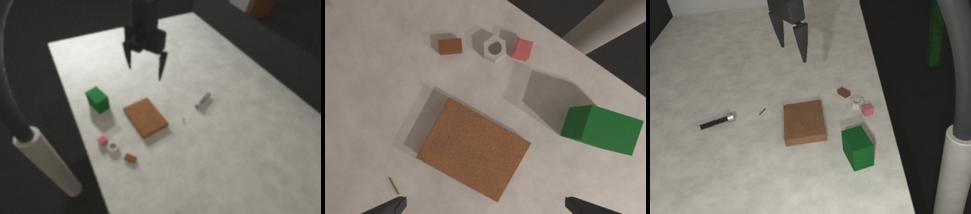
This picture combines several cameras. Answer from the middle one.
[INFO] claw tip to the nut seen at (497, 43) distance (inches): 12.3
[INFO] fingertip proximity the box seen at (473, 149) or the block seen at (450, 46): box
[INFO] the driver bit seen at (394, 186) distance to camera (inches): 15.4
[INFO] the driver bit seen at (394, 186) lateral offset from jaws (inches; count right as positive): -6.1
